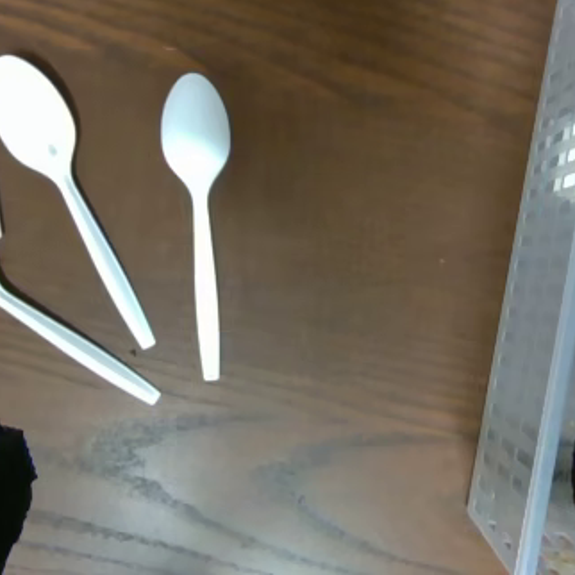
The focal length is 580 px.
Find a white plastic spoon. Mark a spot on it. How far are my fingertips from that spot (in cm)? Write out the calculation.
Where the fingertips would meet: at (289, 460), depth ≈ 9.5 cm
White plastic spoon: at (31, 113), depth ≈ 30.7 cm
Forward = object depth − fingertip depth = 30.7 − 9.5 = 21.2 cm
Right of the fingertips ≈ -13.9 cm
Down from the fingertips ≈ -10.9 cm
Straight-line distance = √(forward² + right² + down²) = √(21.2² + (-13.9)² + (-10.9)²) = 27.6 cm
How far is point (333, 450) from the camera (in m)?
0.322
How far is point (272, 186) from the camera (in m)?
0.324
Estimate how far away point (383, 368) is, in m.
0.326
